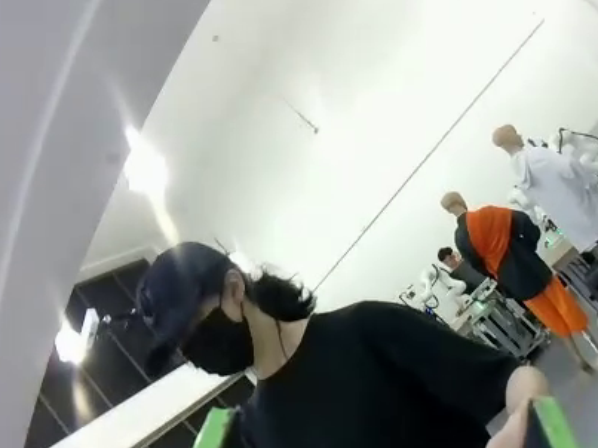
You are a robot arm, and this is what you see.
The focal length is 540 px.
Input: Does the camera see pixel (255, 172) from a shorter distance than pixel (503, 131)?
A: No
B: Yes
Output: A: No
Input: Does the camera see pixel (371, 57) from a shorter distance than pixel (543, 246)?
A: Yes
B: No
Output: B: No
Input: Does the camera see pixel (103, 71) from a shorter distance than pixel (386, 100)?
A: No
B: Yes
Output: B: Yes
